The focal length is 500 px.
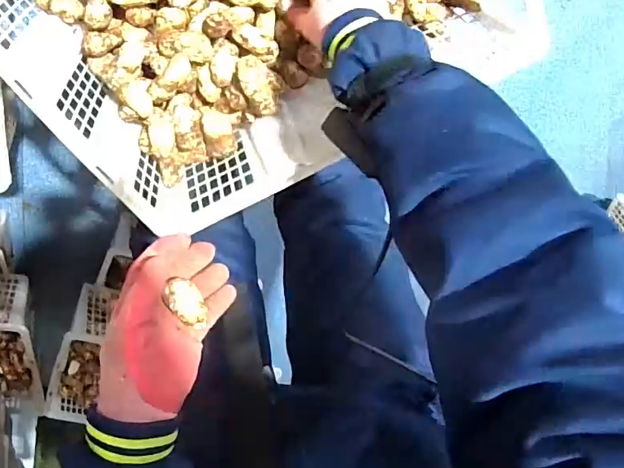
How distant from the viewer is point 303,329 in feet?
2.00

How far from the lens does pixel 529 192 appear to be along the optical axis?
0.926 feet

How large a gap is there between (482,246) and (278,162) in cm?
27.6

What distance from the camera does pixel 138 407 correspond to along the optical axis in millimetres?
312

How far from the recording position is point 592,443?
0.629 ft

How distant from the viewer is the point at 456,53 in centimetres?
52.9

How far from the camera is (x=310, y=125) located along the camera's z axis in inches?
20.85

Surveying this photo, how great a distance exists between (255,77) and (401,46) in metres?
0.18

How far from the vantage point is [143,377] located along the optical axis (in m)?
0.32

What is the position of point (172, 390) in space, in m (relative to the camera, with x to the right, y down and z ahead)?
(-0.101, 0.115, 0.344)

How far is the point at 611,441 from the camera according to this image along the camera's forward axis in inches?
7.32

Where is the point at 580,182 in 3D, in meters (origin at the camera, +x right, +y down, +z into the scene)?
(0.814, -0.164, 1.344)

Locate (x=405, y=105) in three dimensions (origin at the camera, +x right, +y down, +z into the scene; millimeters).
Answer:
(67, -89, 338)

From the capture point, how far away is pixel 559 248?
26.0cm
